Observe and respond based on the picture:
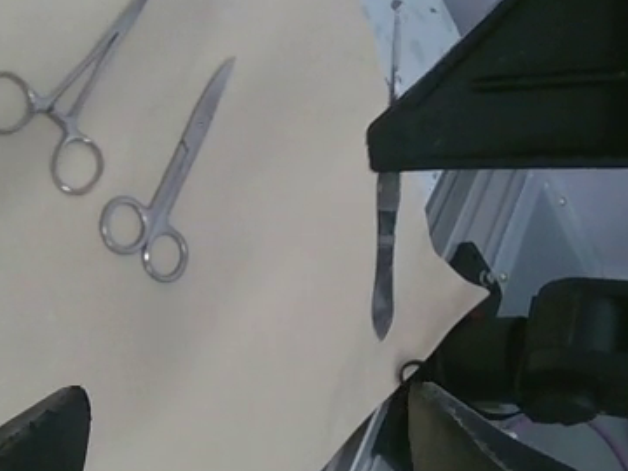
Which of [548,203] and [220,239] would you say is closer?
[220,239]

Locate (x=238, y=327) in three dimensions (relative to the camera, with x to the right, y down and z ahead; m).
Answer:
(-0.042, 0.051, 0.372)

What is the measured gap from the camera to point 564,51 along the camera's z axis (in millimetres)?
188

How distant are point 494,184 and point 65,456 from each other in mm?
547

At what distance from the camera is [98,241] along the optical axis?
31.3 centimetres

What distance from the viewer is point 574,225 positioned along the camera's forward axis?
749mm

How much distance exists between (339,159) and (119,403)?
22.2cm

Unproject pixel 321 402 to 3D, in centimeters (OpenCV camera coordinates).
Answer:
(0.5, 10.3, 41.4)

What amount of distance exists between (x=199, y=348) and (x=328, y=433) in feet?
0.379

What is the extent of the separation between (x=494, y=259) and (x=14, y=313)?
1.419ft

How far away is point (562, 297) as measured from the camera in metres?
0.433

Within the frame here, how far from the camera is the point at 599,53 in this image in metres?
0.186

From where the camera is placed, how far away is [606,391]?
0.398 m

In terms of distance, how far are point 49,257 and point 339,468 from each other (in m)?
0.232

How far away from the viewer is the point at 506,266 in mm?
622

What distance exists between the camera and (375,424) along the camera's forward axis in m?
0.456

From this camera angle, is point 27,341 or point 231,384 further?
point 231,384

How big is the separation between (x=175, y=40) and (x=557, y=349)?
286 mm

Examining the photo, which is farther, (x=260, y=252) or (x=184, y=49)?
(x=260, y=252)

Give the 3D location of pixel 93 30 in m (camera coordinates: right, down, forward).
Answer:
(-0.105, -0.098, 0.326)

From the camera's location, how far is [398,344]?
18.97 inches

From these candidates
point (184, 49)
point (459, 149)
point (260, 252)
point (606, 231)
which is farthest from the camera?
point (606, 231)

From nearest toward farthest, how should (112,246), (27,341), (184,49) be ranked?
(27,341)
(112,246)
(184,49)
